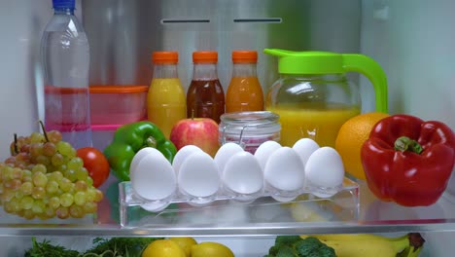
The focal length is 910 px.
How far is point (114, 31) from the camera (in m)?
1.331
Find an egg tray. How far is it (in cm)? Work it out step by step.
Location: (235, 204)
Edges: (121, 210), (358, 201)
Span in pixels = sqrt((358 - 121)**2 + (210 - 201)**2) = 237 px
True span ~ 25.7 cm
Distance from the camera = focal length * true span / span in pixels = 910 * 25.7 / 237 = 98.7 cm
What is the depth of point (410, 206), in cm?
99.3
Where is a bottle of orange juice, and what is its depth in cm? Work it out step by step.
Location: (165, 92)
Edges: (164, 52), (167, 137)
Span in pixels = sqrt((167 - 164)**2 + (137 - 52)**2) = 85 px
True span ~ 11.8 cm
Distance from the camera = focal length * true span / span in pixels = 910 * 11.8 / 85 = 126.3 cm
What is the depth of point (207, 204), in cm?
99.1
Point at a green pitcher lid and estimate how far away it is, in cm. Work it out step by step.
Location: (333, 67)
Edges: (264, 50), (386, 82)
Span in pixels = sqrt((386 - 264)**2 + (82 - 50)**2) = 126 px
True span ~ 15.8 cm
Distance from the camera = focal length * true span / span in pixels = 910 * 15.8 / 126 = 114.1 cm
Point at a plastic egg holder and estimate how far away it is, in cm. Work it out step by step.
Location: (226, 190)
Edges: (121, 196), (356, 184)
Span in pixels = sqrt((356 - 121)**2 + (196 - 184)**2) = 235 px
True span ~ 25.4 cm
Distance from the camera = focal length * true span / span in pixels = 910 * 25.4 / 235 = 98.4 cm
